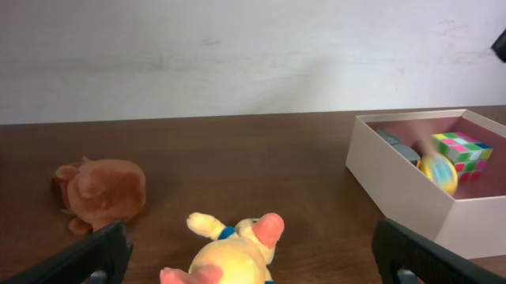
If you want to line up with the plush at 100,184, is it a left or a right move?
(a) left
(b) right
(a)
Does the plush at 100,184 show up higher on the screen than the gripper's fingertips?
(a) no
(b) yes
(b)
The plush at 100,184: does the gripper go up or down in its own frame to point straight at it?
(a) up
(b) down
(b)
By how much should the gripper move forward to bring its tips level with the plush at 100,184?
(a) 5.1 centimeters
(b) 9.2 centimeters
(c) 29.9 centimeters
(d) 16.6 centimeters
(d)
